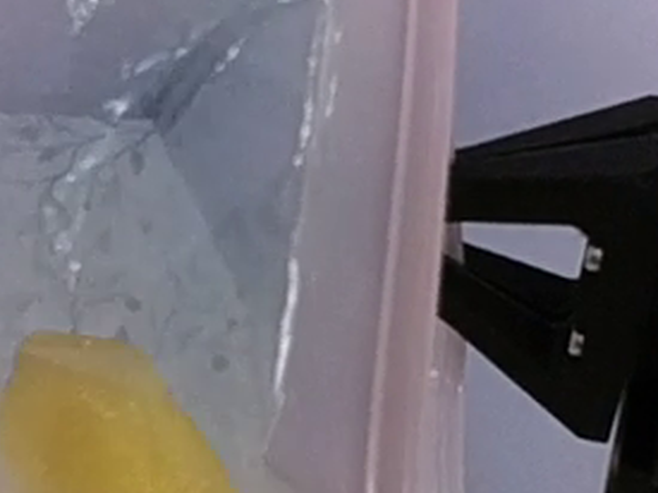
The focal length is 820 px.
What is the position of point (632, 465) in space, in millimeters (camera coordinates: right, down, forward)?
(57, 42, 143)

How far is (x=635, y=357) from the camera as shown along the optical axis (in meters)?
0.154

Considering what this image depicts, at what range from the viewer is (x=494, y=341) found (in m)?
0.177

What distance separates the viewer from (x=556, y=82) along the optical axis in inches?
20.27

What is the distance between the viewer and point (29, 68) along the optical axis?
1.751 ft

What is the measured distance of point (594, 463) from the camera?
518mm

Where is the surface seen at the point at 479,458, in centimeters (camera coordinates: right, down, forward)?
(10.7, 15.3, 56.9)

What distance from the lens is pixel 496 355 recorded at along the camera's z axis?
0.177 metres

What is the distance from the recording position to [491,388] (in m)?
0.557

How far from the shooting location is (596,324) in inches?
6.13

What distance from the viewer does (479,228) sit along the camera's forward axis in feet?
1.783

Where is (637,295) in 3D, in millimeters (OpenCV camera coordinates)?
(59, 10, 148)
